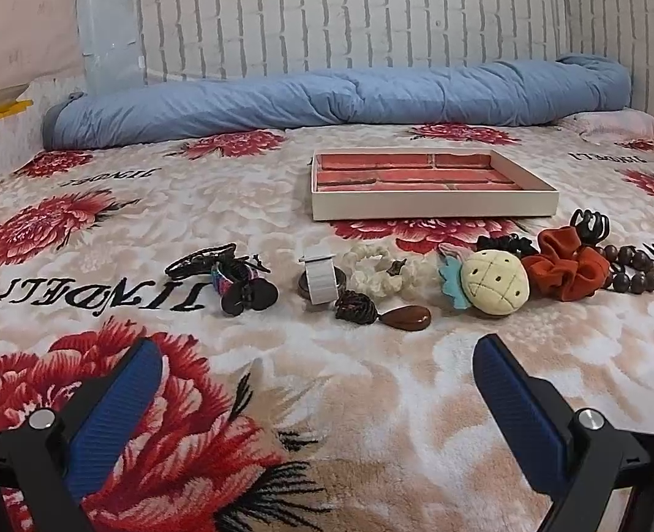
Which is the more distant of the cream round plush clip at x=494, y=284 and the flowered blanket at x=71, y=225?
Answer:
flowered blanket
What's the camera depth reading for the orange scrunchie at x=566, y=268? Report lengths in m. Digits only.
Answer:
0.259
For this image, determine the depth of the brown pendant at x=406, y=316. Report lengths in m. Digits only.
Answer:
0.287
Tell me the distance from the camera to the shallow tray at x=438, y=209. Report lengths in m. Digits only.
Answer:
0.439
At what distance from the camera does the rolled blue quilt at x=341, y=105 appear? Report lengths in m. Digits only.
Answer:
0.972
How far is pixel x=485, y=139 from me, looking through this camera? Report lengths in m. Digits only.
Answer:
0.817
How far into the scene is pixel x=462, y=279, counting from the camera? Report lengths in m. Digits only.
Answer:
0.285
